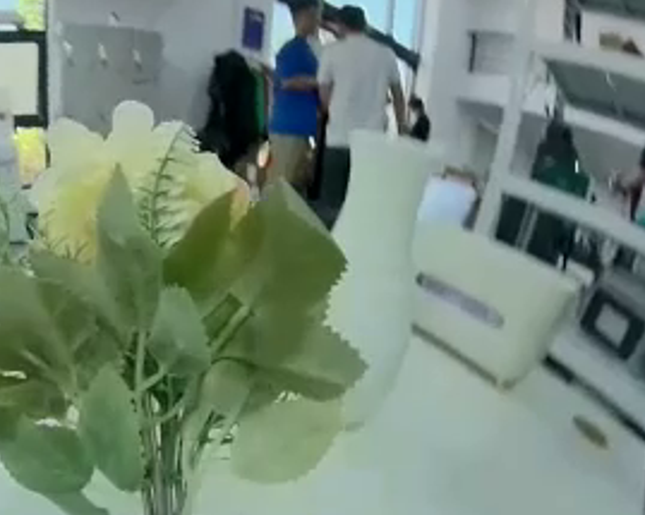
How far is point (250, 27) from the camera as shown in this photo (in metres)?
3.696

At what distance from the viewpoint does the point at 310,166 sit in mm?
2735

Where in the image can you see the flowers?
(142, 303)

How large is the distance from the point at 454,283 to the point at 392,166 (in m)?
0.258

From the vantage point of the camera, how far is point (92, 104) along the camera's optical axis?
2.531 meters

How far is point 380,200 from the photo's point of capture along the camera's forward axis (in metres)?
0.249

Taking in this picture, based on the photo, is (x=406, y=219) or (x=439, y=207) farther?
(x=439, y=207)

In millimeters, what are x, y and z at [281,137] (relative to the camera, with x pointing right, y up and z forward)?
(-246, 833, 2602)

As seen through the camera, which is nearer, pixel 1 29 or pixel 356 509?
pixel 356 509

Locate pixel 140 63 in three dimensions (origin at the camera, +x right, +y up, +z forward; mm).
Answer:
(-1354, 1725, 2748)

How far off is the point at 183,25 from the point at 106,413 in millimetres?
4006

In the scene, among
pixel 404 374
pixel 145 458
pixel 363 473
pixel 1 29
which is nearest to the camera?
pixel 145 458

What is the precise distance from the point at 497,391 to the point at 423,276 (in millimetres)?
161

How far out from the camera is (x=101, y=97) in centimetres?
257.7

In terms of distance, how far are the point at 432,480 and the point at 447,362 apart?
208mm

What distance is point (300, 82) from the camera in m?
2.463

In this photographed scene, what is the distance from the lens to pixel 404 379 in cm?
38.0

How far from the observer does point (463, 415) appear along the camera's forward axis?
1.161ft
